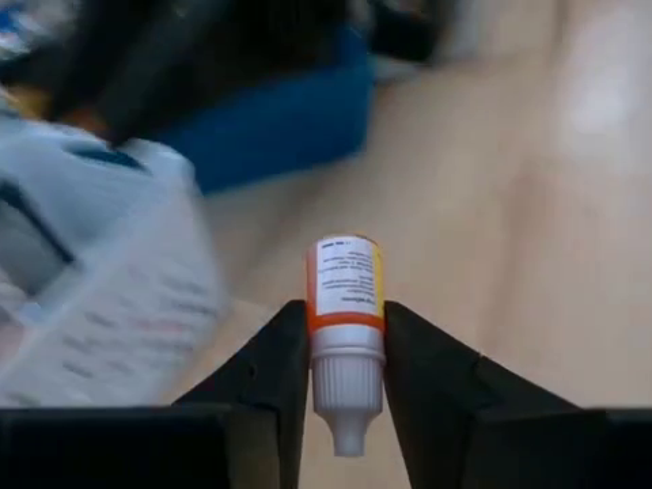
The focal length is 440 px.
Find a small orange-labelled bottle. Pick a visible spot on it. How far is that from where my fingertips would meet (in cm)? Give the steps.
Where the fingertips would meet: pixel (346, 325), depth ~ 11.0 cm
Small orange-labelled bottle: pixel (344, 326), depth ~ 9.3 cm
Ahead = object depth - fingertip depth = 9.3 - 11.0 = -1.7 cm
Right of the fingertips ~ -0.2 cm
Down from the fingertips ~ -0.3 cm
Distance = sqrt(ahead**2 + right**2 + down**2) = sqrt((-1.7)**2 + (-0.2)**2 + (-0.3)**2) = 1.7 cm
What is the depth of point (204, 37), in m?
0.140
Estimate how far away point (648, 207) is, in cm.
23.9
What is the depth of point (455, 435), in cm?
6.3
